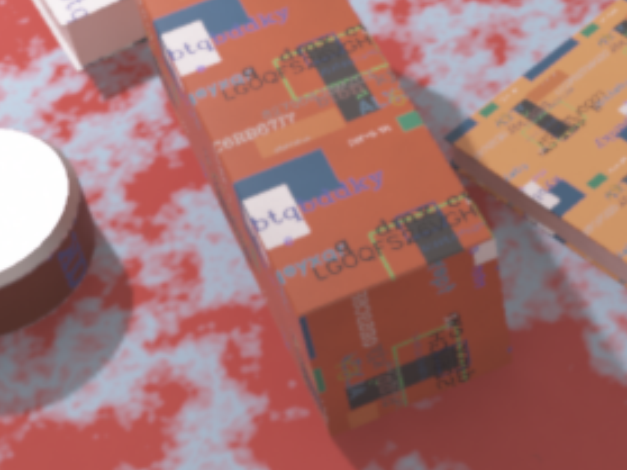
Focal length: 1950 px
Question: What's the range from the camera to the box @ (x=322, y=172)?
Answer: 0.678 m

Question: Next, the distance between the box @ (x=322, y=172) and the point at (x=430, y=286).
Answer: 0.059 m

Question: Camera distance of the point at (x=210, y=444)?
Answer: 0.698 m

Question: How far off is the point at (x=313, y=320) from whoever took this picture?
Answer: 0.642 m

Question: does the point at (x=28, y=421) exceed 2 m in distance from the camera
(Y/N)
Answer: N

